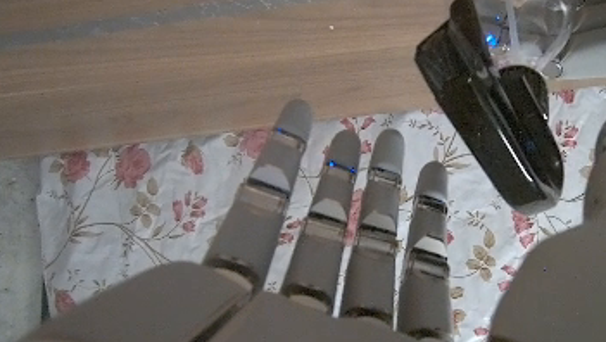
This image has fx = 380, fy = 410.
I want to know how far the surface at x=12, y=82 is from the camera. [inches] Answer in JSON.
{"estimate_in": 19.9}
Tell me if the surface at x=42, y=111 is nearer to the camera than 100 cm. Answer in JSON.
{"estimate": true}
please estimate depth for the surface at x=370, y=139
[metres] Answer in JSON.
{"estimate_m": 0.601}
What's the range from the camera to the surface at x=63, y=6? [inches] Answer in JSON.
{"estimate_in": 15.3}
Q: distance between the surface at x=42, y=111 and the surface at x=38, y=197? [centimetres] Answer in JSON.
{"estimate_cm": 22.0}
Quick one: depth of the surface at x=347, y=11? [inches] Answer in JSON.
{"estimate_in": 14.8}
